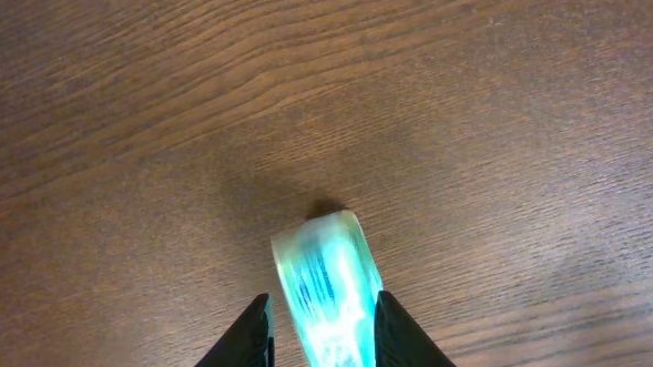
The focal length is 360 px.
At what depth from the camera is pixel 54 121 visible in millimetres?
180

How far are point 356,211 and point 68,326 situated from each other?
6.69 inches

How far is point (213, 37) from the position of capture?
0.555 feet

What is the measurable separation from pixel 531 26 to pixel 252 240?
0.534 feet

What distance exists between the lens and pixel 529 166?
165 mm

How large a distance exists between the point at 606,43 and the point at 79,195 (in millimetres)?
261

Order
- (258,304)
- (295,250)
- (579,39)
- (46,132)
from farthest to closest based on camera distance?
(46,132) → (579,39) → (295,250) → (258,304)

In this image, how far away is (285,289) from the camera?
0.130 metres

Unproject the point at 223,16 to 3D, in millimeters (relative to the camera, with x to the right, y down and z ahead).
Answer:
(-48, -78, 168)

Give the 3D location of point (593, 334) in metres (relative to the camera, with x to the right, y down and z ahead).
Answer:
(0.130, 0.074, 0.173)

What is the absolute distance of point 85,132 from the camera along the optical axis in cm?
18.0

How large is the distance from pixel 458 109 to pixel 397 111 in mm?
28

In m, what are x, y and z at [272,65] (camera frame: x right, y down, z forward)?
(-0.026, -0.055, 0.169)

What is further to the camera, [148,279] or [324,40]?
[148,279]

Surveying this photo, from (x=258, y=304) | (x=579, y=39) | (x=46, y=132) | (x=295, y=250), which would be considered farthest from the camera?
(x=46, y=132)

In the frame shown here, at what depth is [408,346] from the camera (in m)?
0.068

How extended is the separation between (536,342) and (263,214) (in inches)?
5.86

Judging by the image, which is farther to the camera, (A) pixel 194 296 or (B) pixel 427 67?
(A) pixel 194 296

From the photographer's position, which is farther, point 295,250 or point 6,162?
point 6,162

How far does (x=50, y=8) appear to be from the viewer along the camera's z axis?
173mm

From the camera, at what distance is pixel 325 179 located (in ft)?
0.569

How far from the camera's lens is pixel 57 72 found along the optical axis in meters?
0.177

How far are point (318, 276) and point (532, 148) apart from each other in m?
0.116
